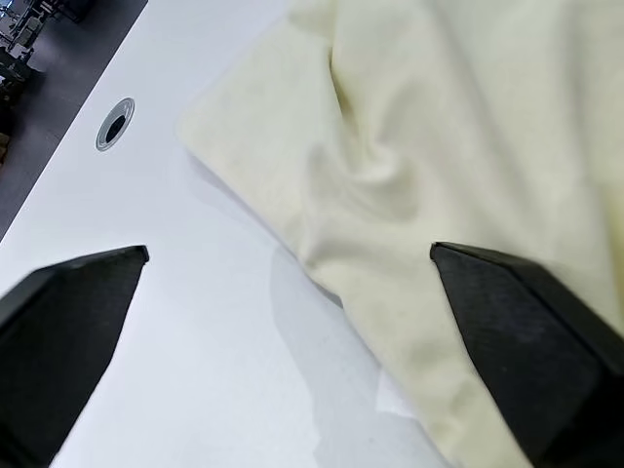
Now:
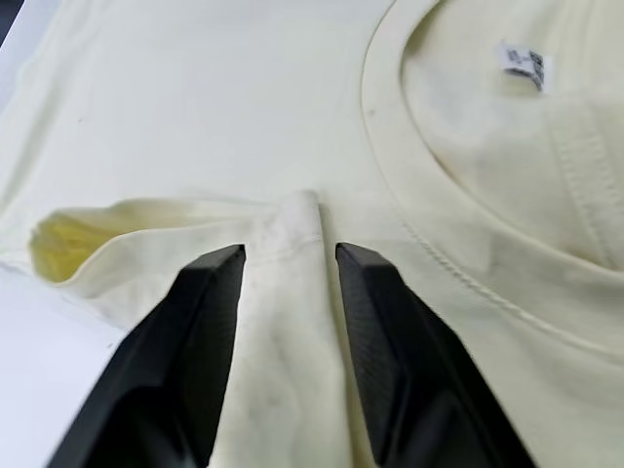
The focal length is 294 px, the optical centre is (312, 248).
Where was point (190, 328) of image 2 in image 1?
on the gripper
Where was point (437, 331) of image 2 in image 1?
on the gripper
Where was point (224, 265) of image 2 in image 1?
on the gripper
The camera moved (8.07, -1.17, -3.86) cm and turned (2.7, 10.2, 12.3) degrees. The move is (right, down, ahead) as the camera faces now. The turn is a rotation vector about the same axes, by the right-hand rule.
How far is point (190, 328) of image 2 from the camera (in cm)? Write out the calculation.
Match in image 1: it moves with the camera, so can't triangulate
Depth ≈ 6.0 cm
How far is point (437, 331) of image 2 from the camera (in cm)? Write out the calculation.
Match in image 1: it moves with the camera, so can't triangulate
Depth ≈ 6.1 cm
